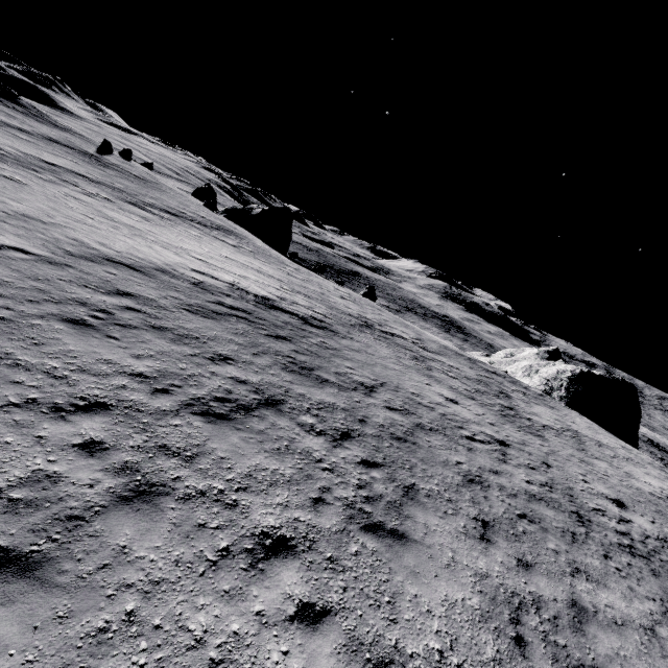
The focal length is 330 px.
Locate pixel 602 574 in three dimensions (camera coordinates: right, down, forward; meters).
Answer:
(7.14, 6.39, 8.88)

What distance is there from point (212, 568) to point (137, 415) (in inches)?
127

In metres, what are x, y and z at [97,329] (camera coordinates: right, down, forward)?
(-5.88, -0.12, 8.31)

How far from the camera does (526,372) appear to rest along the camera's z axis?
132 ft

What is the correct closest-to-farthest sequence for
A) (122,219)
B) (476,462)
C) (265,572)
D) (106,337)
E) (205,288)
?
(265,572), (106,337), (476,462), (205,288), (122,219)

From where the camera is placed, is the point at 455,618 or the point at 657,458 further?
the point at 657,458

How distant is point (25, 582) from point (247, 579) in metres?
2.46

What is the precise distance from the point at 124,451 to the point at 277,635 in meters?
3.57

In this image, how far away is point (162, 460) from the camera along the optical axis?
5715mm

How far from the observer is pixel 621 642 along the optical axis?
6.89 metres

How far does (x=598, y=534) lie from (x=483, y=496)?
15.7 ft

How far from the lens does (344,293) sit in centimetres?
3194

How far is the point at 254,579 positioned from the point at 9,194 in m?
18.4

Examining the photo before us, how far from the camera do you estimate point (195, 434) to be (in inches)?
261

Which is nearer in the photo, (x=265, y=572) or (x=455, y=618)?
(x=265, y=572)

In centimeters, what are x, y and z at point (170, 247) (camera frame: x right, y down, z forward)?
(-902, -476, 1845)

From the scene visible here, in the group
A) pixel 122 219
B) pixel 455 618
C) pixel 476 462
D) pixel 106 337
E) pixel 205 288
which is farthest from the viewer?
pixel 122 219

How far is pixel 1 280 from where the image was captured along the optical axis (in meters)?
8.30

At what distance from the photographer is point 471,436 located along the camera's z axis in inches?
535

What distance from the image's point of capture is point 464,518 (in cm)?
829

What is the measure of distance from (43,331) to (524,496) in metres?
14.2

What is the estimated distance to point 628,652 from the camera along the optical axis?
6723mm
